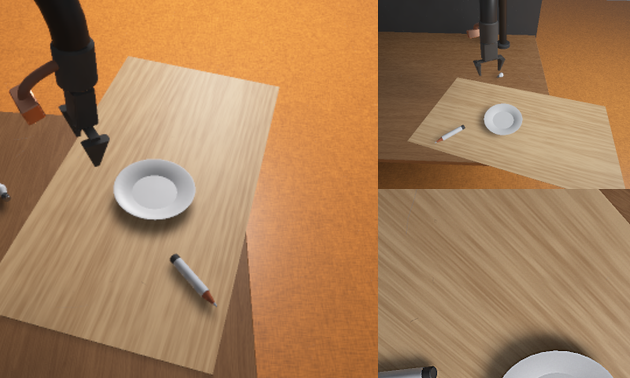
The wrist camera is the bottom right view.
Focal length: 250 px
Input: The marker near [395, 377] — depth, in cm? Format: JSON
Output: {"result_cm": 28.4}
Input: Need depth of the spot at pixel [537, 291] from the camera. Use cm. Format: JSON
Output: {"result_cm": 25.3}
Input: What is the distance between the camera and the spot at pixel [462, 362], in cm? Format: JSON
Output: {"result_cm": 28.3}
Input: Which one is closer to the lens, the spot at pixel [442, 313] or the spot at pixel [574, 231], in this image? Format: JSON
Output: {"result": "spot at pixel [574, 231]"}
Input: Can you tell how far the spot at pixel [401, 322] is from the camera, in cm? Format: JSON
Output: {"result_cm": 28.8}
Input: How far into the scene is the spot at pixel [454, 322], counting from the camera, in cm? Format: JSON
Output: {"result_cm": 27.6}
